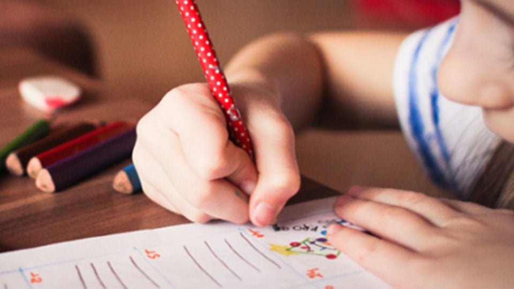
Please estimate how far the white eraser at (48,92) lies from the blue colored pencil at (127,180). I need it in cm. Around 17.6 cm
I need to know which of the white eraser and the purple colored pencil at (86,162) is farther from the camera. The white eraser
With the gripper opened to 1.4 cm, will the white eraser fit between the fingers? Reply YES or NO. NO
